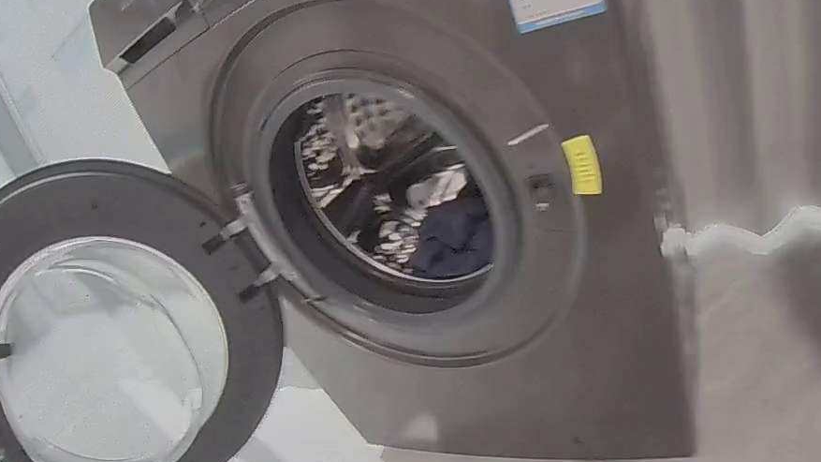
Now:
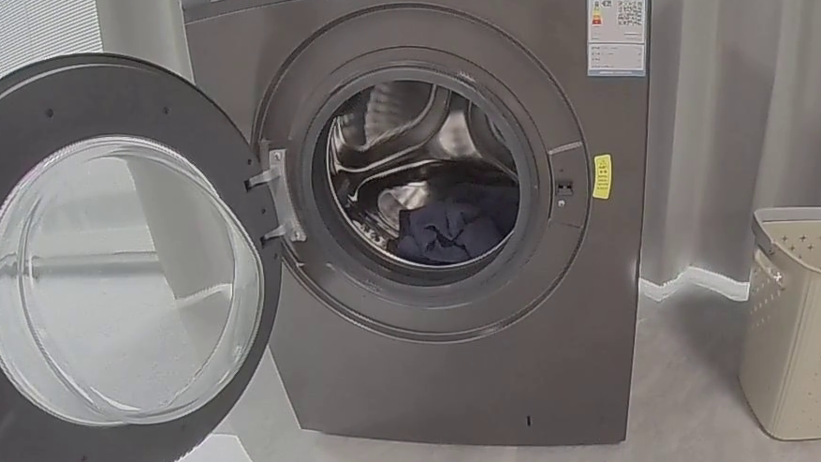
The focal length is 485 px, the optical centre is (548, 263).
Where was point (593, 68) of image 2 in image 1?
[526, 21]
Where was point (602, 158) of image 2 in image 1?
[577, 142]
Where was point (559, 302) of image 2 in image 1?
[575, 319]
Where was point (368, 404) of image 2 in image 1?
[415, 421]
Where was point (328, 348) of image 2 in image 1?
[360, 373]
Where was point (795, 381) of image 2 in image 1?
out of view
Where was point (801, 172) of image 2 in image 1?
out of view
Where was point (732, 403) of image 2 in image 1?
out of view
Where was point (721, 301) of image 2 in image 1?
out of view
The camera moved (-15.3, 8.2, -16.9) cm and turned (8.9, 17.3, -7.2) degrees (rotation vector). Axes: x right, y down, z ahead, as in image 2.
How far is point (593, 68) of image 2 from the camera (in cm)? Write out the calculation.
In image 1: (526, 21)
Lens distortion: too large to triangulate
Depth ≈ 52.3 cm
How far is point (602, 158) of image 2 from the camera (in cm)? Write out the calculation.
In image 1: (577, 142)
Lens distortion: small
Without the rotation = (577, 142) rotated by (-8.9, -17.3, 7.2) degrees = (440, 213)
Parallax in x = 440 - 602 = -162 px
Pixels from centre = 440 - 548 = -108 px
Depth = (focal length · move right - pixels from centre · move ahead) / parallax = (485 · (-15.3) - (-108) · (-16.9)) / (-162) = (-7420.5 - 1825.2) / (-162) = -9245.7 / (-162) = 57.1 cm
